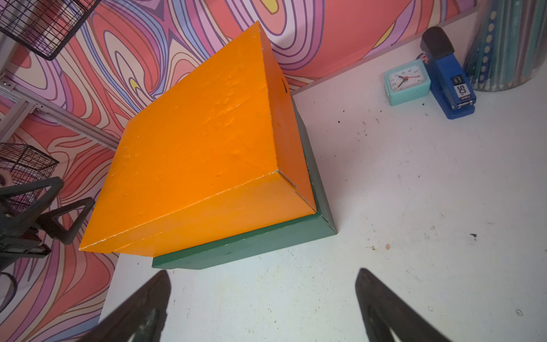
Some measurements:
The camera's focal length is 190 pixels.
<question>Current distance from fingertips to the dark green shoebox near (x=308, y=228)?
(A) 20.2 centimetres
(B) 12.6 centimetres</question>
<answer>(A) 20.2 centimetres</answer>
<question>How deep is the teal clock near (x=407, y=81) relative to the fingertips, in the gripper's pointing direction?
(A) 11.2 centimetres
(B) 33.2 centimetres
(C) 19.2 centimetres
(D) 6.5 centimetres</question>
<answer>(B) 33.2 centimetres</answer>
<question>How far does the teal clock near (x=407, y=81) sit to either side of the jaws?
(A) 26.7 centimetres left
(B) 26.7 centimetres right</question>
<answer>(B) 26.7 centimetres right</answer>
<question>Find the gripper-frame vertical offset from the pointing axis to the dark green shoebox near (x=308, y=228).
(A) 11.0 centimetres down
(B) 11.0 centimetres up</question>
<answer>(A) 11.0 centimetres down</answer>
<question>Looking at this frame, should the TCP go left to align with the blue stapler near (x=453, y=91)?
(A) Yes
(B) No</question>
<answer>(B) No</answer>
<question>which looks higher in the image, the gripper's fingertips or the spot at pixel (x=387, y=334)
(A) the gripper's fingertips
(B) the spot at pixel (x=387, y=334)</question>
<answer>(A) the gripper's fingertips</answer>
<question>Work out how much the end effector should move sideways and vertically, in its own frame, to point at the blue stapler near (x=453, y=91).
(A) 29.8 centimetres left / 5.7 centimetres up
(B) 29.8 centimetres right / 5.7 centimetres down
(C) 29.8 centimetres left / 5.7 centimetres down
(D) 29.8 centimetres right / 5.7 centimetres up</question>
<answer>(D) 29.8 centimetres right / 5.7 centimetres up</answer>
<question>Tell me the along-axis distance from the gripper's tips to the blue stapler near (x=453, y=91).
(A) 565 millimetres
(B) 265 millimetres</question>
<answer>(B) 265 millimetres</answer>
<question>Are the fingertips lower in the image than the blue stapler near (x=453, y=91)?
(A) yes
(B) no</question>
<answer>(A) yes</answer>
